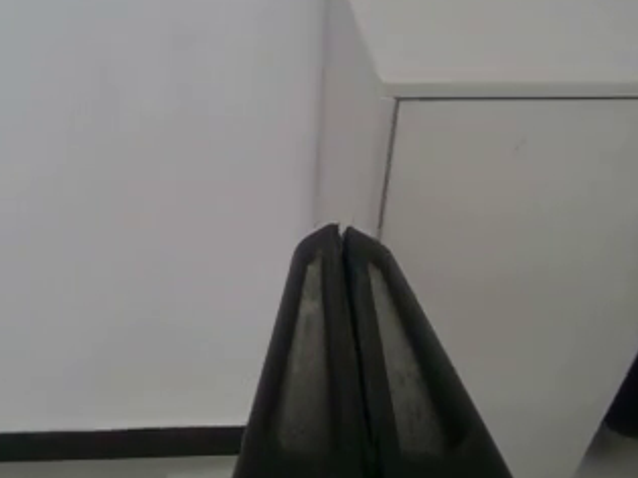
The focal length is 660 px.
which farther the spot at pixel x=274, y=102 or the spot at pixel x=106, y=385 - the spot at pixel x=106, y=385
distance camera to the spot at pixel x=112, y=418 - 97 centimeters
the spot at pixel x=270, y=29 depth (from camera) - 65 centimeters
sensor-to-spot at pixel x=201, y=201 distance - 75 centimeters
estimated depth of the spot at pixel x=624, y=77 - 41 centimeters
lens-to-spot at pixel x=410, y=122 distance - 39 centimeters
